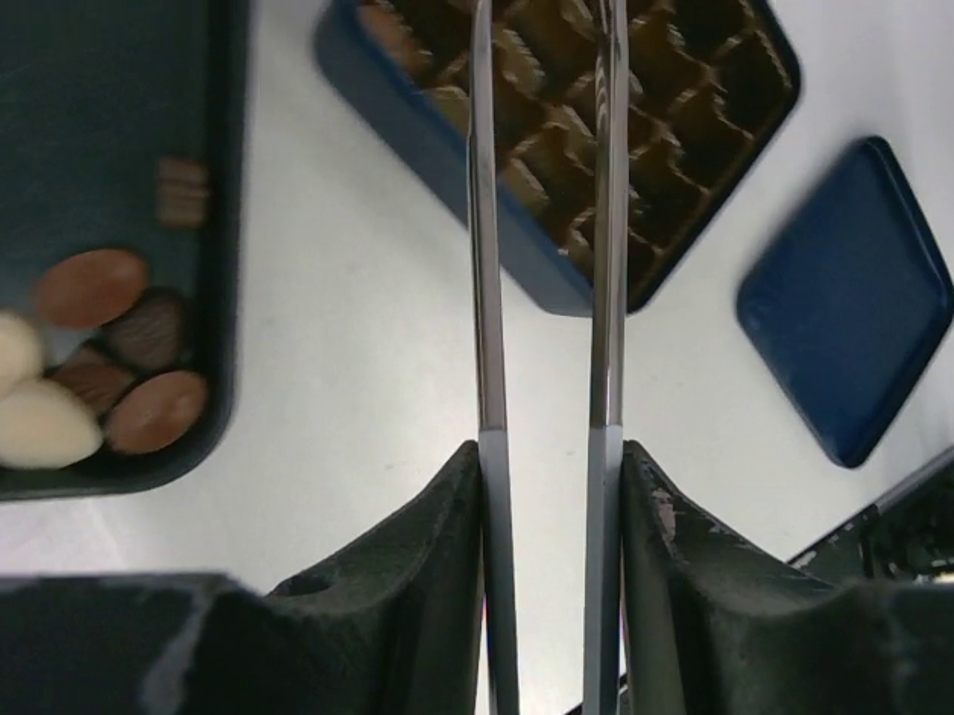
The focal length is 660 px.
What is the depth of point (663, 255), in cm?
32.4
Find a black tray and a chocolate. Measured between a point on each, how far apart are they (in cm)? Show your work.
Black tray: at (66, 90), depth ≈ 23.6 cm
Chocolate: at (155, 413), depth ≈ 24.7 cm
Difference in the image plane ≈ 12.1 cm
Depth difference = 24.7 − 23.6 = 1.1 cm
Total distance = √(difference in the image plane² + depth difference²) = √(12.1² + 1.1²) = 12.1 cm
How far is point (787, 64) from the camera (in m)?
0.35
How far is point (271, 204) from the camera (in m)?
0.28
